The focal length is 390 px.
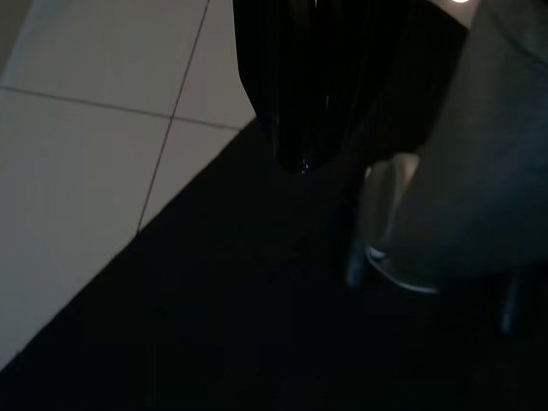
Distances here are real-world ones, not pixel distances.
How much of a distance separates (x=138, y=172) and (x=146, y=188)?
32 mm

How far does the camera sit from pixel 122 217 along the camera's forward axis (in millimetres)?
609

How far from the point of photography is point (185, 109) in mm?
668

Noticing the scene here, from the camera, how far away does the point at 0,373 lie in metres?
0.52

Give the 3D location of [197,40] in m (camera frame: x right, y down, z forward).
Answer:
(-0.143, -0.308, 0.718)

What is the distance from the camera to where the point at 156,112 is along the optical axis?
2.206ft

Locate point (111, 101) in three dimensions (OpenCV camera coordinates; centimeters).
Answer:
(-29.4, -18.8, 69.2)

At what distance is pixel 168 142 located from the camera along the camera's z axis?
65.0cm

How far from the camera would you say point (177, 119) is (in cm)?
66.3

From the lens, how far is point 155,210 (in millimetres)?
611

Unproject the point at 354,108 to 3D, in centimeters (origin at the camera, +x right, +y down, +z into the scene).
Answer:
(1.7, -2.1, 8.3)

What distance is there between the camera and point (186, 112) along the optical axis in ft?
2.19

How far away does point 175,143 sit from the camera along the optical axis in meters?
0.65
